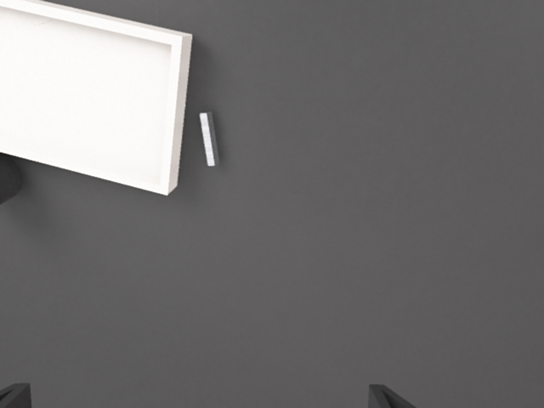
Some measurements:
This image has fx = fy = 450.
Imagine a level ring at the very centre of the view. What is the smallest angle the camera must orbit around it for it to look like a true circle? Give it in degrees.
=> 27 degrees.
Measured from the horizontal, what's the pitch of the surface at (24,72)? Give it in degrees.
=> 0 degrees.
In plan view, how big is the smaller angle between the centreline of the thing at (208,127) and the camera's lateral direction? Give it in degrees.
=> 84 degrees.
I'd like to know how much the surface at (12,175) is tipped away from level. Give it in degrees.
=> 90 degrees.
